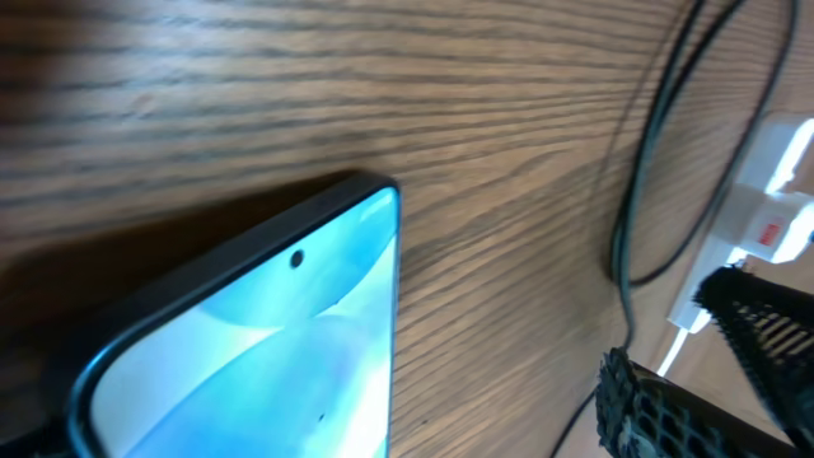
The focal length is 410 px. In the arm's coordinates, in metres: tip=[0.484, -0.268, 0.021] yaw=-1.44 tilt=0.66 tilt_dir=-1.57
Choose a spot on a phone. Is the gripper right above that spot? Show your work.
Phone: pixel (244, 373)
Where the gripper would land: (366, 335)
Offset right in the image ≈ -0.030 m
Offset up in the image ≈ 0.014 m (measured parallel to the ground, though from here the point appears below the landing spot)
Image right, in the arm's axes = (cos(yaw), sin(yaw)) = (cos(-1.44), sin(-1.44)) = (0.130, -0.991)
Image up, in the arm's axes = (-sin(yaw), cos(yaw)) = (0.991, 0.130)
Move = offset right * image right + offset up * image up = -0.030 * (0.130, -0.991) + 0.014 * (0.991, 0.130) = (0.010, 0.032) m
New position = tip + move = (0.484, -0.268) + (0.010, 0.032) = (0.494, -0.236) m
Length of the move = sqrt(0.010^2 + 0.032^2) = 0.034 m
Lined up (within 0.02 m)? 0.034 >= 0.02, so no
